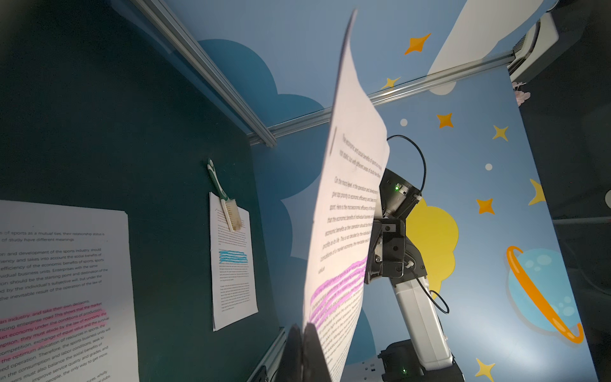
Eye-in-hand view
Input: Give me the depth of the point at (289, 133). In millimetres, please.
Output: Its depth is about 835mm.
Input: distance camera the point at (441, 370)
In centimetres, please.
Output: About 37cm from the camera.
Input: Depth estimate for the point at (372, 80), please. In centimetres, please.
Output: Maybe 69cm.
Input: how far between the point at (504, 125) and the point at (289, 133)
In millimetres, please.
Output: Looks like 725mm.
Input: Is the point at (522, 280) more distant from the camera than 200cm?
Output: no
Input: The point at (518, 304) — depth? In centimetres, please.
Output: Close to 66cm.
